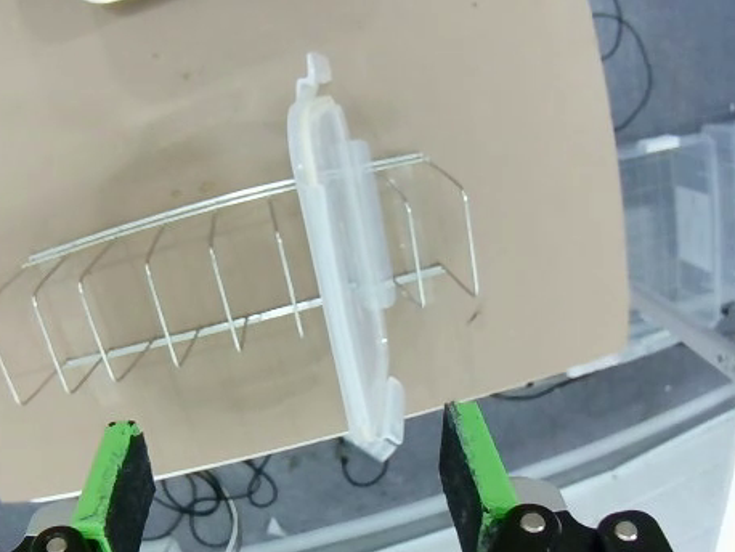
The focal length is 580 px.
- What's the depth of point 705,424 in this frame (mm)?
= 1666
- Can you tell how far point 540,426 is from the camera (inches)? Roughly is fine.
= 62
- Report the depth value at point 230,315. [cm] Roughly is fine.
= 41
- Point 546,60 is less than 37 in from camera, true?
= yes
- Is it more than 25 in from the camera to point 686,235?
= yes
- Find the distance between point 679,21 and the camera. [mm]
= 1299
